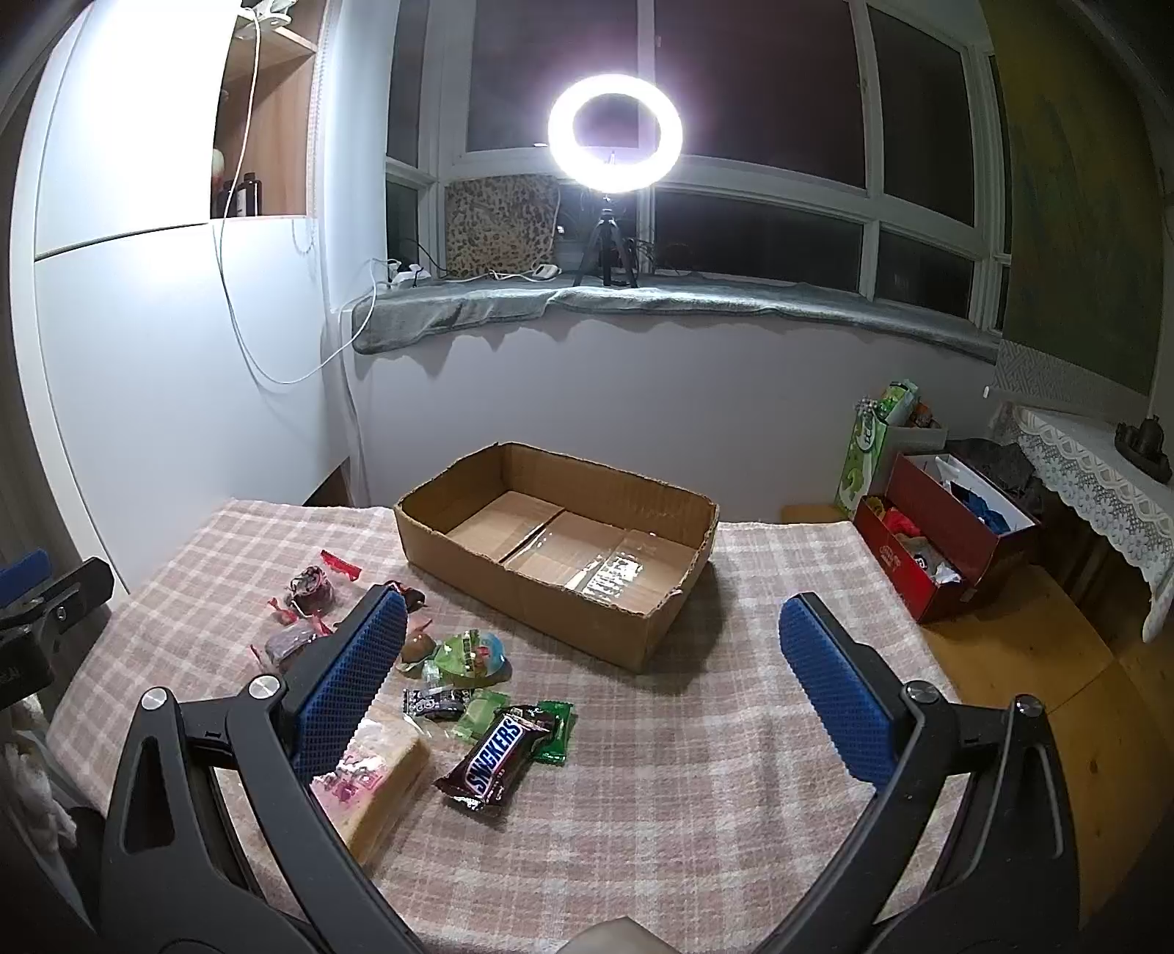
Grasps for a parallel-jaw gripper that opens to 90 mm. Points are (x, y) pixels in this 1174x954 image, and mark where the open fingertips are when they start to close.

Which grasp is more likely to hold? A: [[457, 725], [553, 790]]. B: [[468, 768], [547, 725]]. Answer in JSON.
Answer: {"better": "A", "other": "too_narrow"}

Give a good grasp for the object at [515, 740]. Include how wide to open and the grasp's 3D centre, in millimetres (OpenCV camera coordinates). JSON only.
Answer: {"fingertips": [[473, 732], [544, 765]], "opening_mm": 52, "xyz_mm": [-51, 179, 240]}

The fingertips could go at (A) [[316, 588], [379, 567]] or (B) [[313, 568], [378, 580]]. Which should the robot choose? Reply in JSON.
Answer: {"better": "B", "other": "blocked"}

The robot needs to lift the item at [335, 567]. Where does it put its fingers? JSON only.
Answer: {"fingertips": [[318, 561], [372, 590]]}

